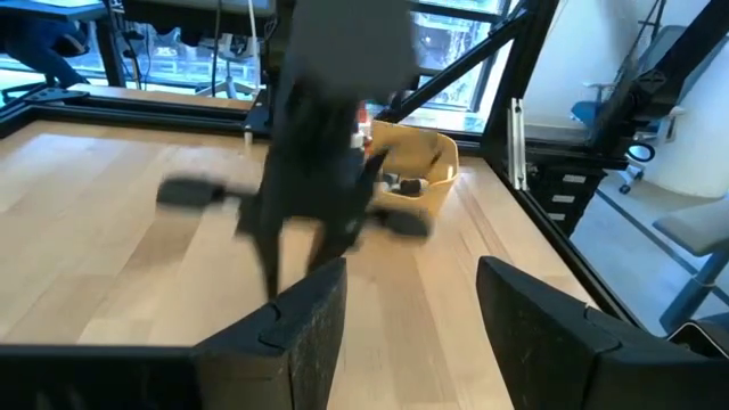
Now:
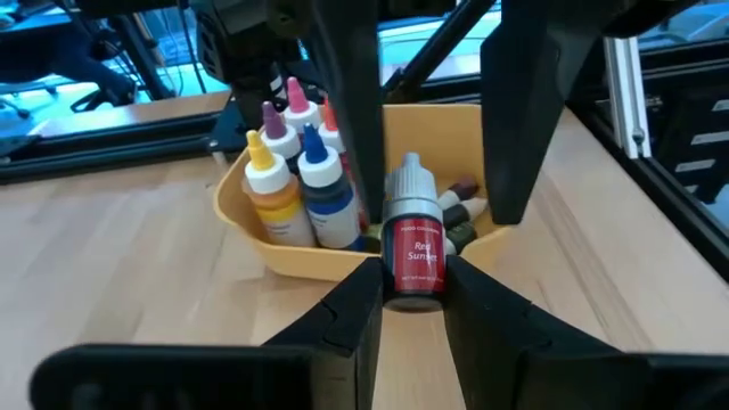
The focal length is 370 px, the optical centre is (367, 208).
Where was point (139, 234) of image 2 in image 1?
[188, 171]
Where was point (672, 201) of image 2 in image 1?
[534, 209]
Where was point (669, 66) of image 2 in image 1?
[541, 148]
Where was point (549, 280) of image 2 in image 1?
[467, 233]
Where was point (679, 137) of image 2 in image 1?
[545, 194]
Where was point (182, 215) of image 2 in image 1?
[222, 167]
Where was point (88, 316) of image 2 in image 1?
[158, 209]
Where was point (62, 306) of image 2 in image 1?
[134, 201]
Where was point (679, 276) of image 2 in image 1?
[532, 240]
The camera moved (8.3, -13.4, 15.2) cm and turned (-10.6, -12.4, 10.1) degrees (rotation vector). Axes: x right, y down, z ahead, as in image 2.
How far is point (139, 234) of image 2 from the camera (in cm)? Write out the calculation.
Match in image 1: (188, 171)
Lens distortion: small
Without the rotation = (188, 171) rotated by (10.6, 12.4, -10.1) degrees = (266, 130)
Shift in x = 266 − 139 = 127 px
Pixels from centre = 266 − 367 = -101 px
Depth = (focal length × move right − pixels from centre × move ahead) / shift = (370 × 8.3 − (-101) × 15.2) / 127 = (3071 − (-1535.2)) / 127 = 4606.2 / 127 = 36.3 cm
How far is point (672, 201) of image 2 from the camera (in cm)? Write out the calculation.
Match in image 1: (534, 209)
Lens distortion: small
Without the rotation = (534, 209) rotated by (10.6, 12.4, -10.1) degrees = (639, 93)
Shift in y = 93 − 201 = -108 px
Pixels from centre = 93 − 208 = -115 px
Depth = (focal length × move down − pixels from centre × move ahead) / shift = (370 × (-13.4) − (-115) × 15.2) / (-108) = (-4958 − (-1748)) / (-108) = -3210 / (-108) = 29.7 cm
